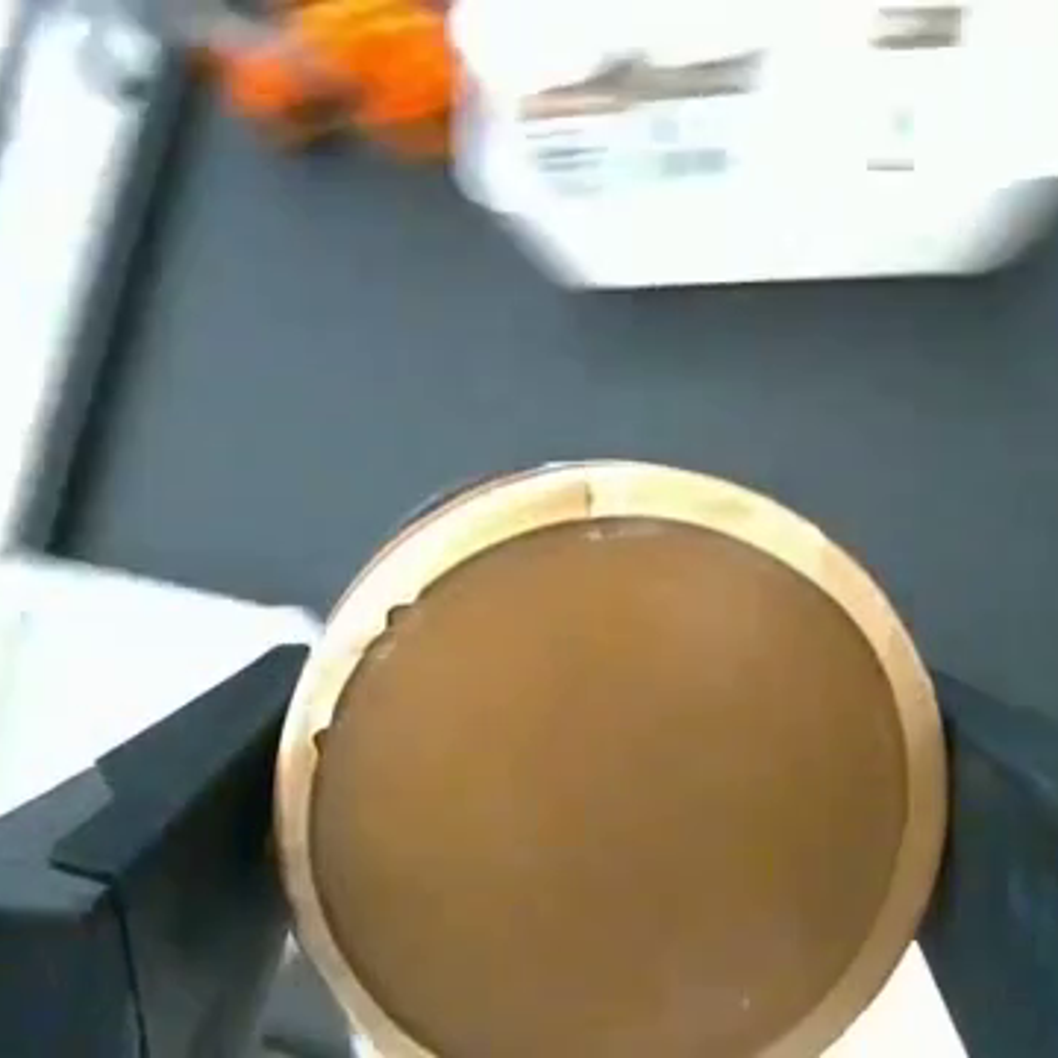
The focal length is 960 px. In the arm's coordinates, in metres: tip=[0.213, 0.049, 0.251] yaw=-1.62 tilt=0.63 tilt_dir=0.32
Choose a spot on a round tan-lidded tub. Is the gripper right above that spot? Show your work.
Round tan-lidded tub: pixel (609, 759)
Spot straight below the gripper: (586, 704)
Offset right in the image ≈ 0.007 m
Offset up in the image ≈ -0.006 m
Image right, in the arm's axes = (cos(yaw), sin(yaw)) = (cos(-1.62), sin(-1.62)) = (-0.049, -0.999)
Image up, in the arm's axes = (-sin(yaw), cos(yaw)) = (0.999, -0.049)
Move = offset right × image right + offset up × image up = 0.007 × (-0.049, -0.999) + (-0.006) × (0.999, -0.049) = (-0.006, -0.007) m
New position = tip + move = (0.213, 0.049) + (-0.006, -0.007) = (0.207, 0.042) m
Distance to move = √((-0.006)² + (-0.007)²) = 0.009 m
Lined up (within 0.02 m)? 0.009 < 0.02, so yes
